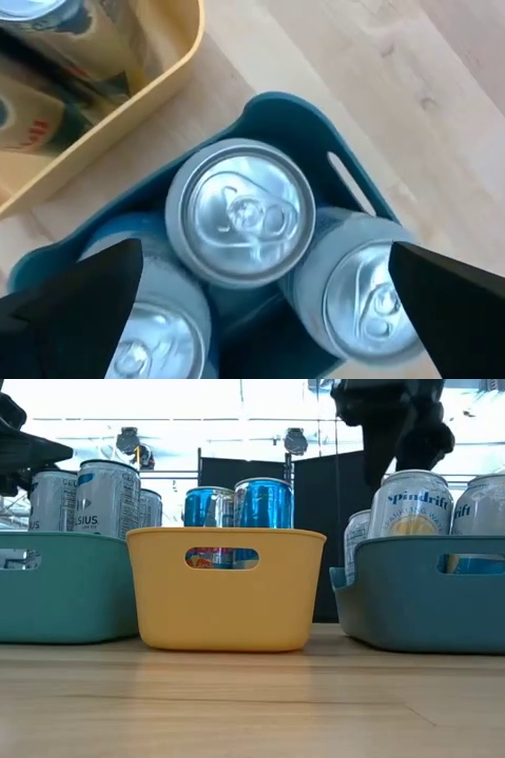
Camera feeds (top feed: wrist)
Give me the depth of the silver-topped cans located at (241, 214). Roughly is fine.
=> 13 cm
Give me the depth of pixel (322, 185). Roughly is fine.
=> 22 cm
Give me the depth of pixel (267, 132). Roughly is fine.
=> 22 cm
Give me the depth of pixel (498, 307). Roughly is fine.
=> 7 cm
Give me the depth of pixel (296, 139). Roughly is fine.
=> 21 cm
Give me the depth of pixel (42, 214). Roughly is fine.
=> 25 cm
